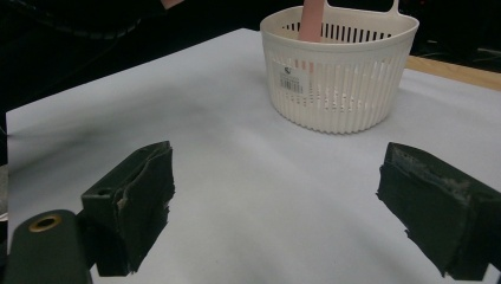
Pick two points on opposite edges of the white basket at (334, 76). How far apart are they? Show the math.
True span ~ 13.6 cm
Opposite edges: (267, 68), (404, 66)
Span in the image = sqrt((404 - 267)**2 + (68 - 66)**2) = 137 px
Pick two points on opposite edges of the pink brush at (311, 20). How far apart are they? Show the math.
True span ~ 2.3 cm
Opposite edges: (301, 19), (320, 21)
Span in the image = sqrt((320 - 301)**2 + (21 - 19)**2) = 19 px
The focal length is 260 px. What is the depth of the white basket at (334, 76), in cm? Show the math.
Distance from the camera = focal length * true span / span in the image = 260 * 13.6 / 137 = 25.8 cm
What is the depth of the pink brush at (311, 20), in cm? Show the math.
Distance from the camera = focal length * true span / span in the image = 260 * 2.3 / 19 = 31.5 cm
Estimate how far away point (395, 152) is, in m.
0.08
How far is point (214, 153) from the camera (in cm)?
28.3
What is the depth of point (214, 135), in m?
0.31
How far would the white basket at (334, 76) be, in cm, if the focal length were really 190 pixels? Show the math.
Distance from the camera = focal length * true span / span in the image = 190 * 13.6 / 137 = 18.9 cm
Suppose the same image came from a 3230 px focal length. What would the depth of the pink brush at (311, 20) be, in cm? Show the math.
Distance from the camera = focal length * true span / span in the image = 3230 * 2.3 / 19 = 391.0 cm
